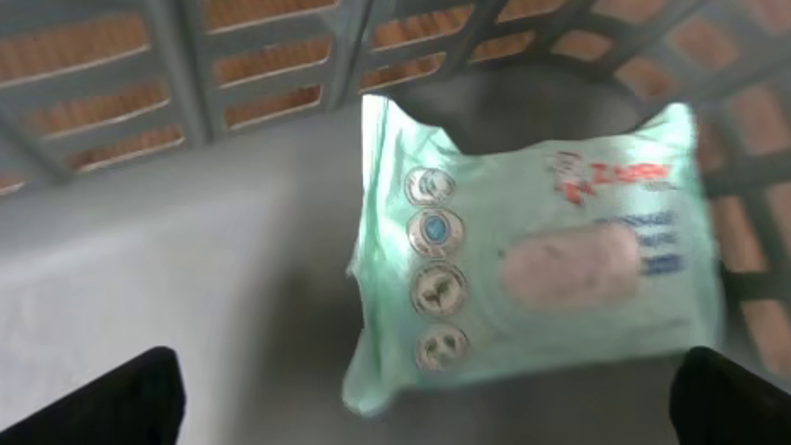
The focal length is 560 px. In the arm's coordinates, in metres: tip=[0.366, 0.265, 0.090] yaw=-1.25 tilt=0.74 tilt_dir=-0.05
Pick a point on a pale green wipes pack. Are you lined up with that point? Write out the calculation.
Pale green wipes pack: at (536, 259)
Going straight down, the gripper lands at: (347, 357)
Gap right in the picture ≈ 0.044 m
Gap up in the picture ≈ 0.025 m
Picture right, in the arm's axes = (cos(yaw), sin(yaw)) = (cos(-1.25), sin(-1.25)) = (0.315, -0.949)
Picture up, in the arm's axes = (-sin(yaw), cos(yaw)) = (0.949, 0.315)
Move = gap right × picture right + gap up × picture up = 0.044 × (0.315, -0.949) + 0.025 × (0.949, 0.315) = (0.038, -0.034) m
New position = tip + move = (0.366, 0.265) + (0.038, -0.034) = (0.404, 0.231) m
Length of the move = √(0.038² + (-0.034)²) = 0.051 m
Lined up (within 0.02 m)? 0.051 ≥ 0.02, so no
